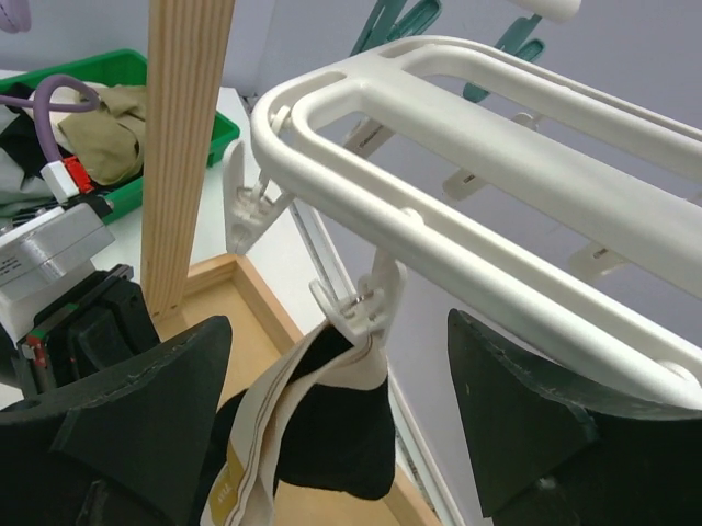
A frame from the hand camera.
> how far is it the spot at pixel (146, 331) to the spot at pixel (299, 118)
Use cm.
19.0
> how far is it the spot at pixel (129, 103) to the spot at pixel (248, 48)
Use cm.
31.8
> how far is it the spot at pixel (293, 153) to the spot at pixel (593, 67)
Use cm.
32.3
> Estimate the distance between the camera and the spot at pixel (293, 153). Use cm.
12.8
> Relative to the camera, is the spot at pixel (146, 331) farther off than the spot at pixel (299, 118)?
yes
